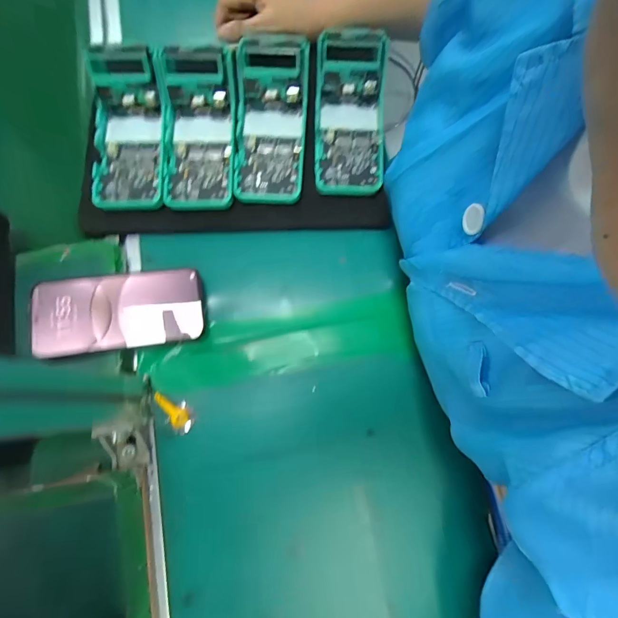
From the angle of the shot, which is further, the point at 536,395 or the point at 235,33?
the point at 235,33

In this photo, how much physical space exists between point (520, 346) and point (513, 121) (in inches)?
4.82

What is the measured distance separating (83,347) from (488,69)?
0.401 m

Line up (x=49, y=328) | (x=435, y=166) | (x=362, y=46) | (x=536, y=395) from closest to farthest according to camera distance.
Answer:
(x=536, y=395) < (x=435, y=166) < (x=49, y=328) < (x=362, y=46)

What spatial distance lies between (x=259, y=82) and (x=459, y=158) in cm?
26.7

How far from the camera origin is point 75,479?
0.343 meters

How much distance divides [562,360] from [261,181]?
0.336 m

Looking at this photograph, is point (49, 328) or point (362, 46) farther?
point (362, 46)

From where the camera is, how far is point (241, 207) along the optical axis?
1.376ft

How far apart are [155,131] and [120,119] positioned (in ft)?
0.125

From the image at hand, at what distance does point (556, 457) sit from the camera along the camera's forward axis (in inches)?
7.46

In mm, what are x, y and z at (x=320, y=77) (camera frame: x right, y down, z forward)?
(13, -254, 409)

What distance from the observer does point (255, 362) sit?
1.291ft

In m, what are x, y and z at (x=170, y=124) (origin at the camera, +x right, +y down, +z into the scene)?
(-0.158, -0.212, 0.429)

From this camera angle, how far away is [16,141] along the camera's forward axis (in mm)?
1348

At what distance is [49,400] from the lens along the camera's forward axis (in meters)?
0.226

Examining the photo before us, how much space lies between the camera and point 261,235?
0.428 meters

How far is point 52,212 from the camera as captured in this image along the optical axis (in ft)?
4.415

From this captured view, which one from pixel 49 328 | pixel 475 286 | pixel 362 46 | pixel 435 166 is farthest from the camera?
pixel 362 46

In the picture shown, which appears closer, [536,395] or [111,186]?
[536,395]

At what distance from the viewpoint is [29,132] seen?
4.187 feet

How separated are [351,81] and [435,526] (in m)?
0.519

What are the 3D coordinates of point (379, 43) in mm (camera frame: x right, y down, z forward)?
(76, -288, 406)
